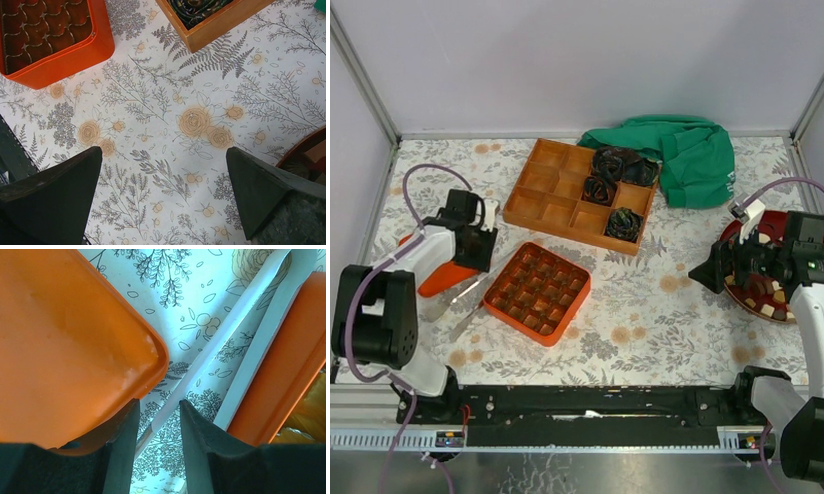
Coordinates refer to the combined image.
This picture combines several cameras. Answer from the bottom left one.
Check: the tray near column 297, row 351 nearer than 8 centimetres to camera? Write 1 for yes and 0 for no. 0
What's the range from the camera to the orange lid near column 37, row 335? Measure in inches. Its depth is about 6 inches.
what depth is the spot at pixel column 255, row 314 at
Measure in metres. I'd estimate 0.15 metres.
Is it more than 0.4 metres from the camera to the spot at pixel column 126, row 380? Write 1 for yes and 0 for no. 0
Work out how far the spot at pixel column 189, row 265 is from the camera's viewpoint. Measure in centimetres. Close to 13 centimetres.
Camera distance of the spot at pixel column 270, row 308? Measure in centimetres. Estimated at 14 centimetres.
